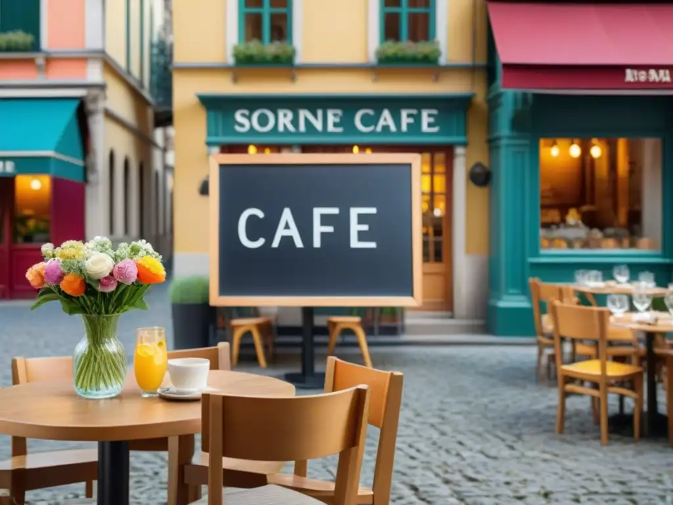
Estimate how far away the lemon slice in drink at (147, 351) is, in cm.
330.7
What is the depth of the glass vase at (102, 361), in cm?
323.0
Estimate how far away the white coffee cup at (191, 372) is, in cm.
328.7
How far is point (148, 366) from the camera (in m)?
3.32
